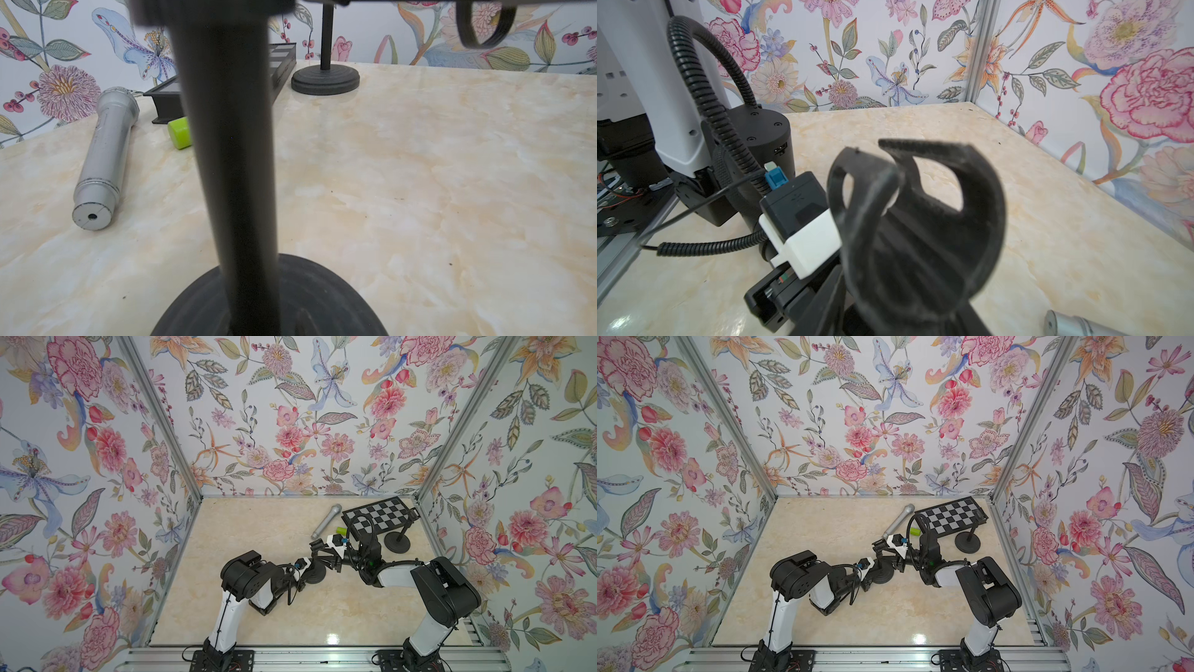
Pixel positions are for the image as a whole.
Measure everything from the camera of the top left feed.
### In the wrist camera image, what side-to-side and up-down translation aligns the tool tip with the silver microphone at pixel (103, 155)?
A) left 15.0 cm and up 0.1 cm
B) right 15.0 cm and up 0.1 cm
A)

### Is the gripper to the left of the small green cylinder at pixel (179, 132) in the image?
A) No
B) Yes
A)

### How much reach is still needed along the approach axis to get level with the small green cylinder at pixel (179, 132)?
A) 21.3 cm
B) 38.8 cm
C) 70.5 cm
A)

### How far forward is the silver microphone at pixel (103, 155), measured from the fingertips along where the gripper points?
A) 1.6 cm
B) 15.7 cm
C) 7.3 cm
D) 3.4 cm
B)

